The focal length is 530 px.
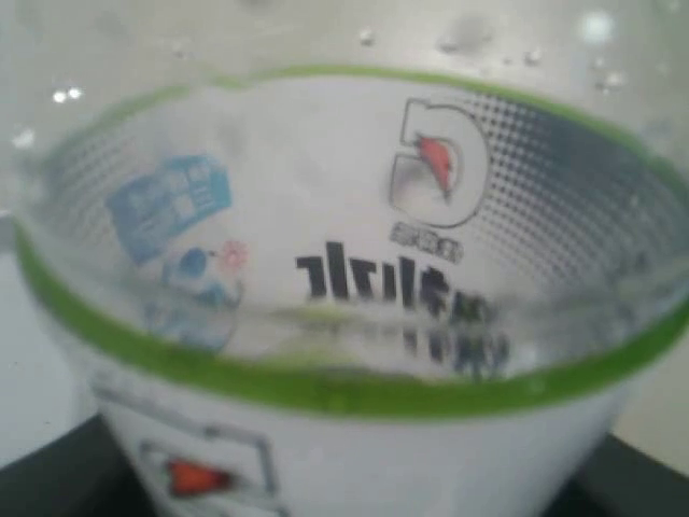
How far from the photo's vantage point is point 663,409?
0.191m

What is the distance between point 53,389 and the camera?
20.5 centimetres

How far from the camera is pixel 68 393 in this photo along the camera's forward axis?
8.01 inches

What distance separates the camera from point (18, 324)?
228mm

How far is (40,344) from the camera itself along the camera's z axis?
8.66 inches

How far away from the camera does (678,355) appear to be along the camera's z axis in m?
0.207

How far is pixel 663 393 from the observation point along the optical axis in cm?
19.6
